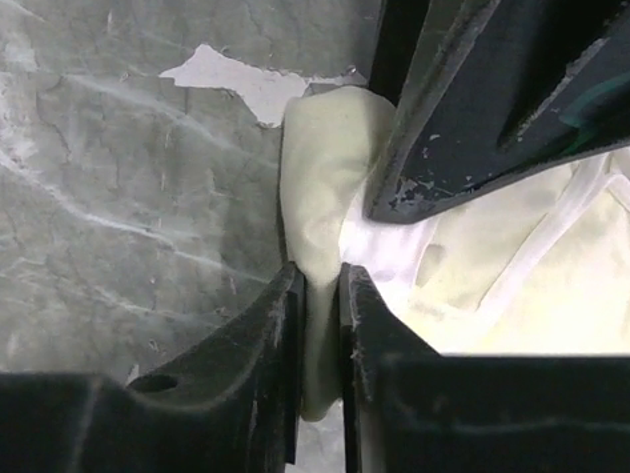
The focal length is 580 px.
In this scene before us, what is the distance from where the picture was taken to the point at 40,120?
124 millimetres

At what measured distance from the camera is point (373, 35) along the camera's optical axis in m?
0.168

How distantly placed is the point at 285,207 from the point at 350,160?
2.0cm

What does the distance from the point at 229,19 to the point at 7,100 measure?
0.180ft

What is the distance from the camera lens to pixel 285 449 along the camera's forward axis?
0.403 feet

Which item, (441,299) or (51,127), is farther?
(441,299)

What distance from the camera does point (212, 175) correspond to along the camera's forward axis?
0.145 meters

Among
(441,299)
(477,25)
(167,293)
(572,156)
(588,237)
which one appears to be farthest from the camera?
(588,237)

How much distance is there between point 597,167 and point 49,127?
18.1cm

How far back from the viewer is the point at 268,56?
15.1 centimetres

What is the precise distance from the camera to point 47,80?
0.124 m

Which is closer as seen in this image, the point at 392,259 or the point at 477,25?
the point at 477,25

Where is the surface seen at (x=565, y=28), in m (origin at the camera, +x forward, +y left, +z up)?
(0.094, -0.043, 0.035)

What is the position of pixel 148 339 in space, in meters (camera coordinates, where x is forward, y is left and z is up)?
(0.139, 0.039, -0.024)

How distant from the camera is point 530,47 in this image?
9.9 cm

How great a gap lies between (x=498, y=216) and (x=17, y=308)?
136 millimetres

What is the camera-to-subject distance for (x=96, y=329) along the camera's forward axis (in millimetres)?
133

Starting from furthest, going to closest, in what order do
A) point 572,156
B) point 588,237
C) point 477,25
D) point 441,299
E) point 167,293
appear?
point 588,237 > point 441,299 > point 167,293 > point 572,156 > point 477,25

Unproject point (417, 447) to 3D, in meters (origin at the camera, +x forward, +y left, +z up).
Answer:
(0.035, -0.006, -0.013)

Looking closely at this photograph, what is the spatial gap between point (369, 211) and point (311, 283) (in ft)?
0.074

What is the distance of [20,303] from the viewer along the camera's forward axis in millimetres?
124

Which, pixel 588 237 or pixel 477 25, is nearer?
pixel 477 25
